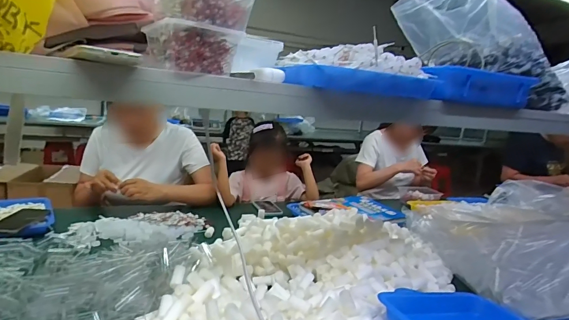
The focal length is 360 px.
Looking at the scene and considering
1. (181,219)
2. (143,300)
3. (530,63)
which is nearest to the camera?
(143,300)

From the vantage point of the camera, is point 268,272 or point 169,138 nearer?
point 268,272

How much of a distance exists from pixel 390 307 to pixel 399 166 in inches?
47.37

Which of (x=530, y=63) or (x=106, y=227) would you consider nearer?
(x=530, y=63)

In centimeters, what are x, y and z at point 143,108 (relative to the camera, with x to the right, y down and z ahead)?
(-52.4, -19.0, 133.6)

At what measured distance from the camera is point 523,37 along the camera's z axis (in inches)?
31.55

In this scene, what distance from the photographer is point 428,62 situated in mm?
922

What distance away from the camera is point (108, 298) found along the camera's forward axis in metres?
0.640

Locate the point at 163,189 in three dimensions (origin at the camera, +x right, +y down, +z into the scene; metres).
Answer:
(-0.401, 0.098, 1.189)

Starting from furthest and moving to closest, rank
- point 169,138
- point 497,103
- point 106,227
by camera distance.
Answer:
point 169,138
point 106,227
point 497,103

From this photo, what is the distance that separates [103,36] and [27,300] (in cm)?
46.6

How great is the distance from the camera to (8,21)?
408 millimetres

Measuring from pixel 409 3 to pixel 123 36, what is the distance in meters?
0.663

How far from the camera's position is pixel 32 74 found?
0.485 m

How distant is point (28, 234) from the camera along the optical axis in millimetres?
901

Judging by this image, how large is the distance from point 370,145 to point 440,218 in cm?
59.9

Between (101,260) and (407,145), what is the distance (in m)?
1.405

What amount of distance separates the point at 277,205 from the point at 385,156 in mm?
695

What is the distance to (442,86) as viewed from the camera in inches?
25.37

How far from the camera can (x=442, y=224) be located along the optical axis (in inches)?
48.38

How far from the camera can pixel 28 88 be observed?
49.2 cm

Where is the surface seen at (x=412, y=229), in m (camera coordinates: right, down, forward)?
(0.416, 0.224, 1.167)

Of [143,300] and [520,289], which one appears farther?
[520,289]
